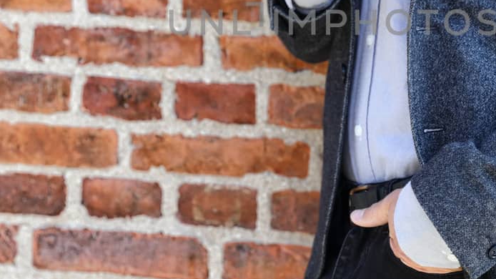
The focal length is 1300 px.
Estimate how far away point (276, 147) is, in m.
1.65
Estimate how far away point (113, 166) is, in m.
1.68
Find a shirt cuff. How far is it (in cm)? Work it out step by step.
Position in the image: (420, 232)
Endpoints: (399, 192), (439, 267)
Apparent size = √((439 − 399)² + (267 − 192)²) = 85 px
Real size ≈ 8.1 cm
Distance from the camera = focal length × real size ÷ apparent size = 1300 × 8.1 ÷ 85 = 123.9 cm
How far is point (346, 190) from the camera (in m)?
1.44
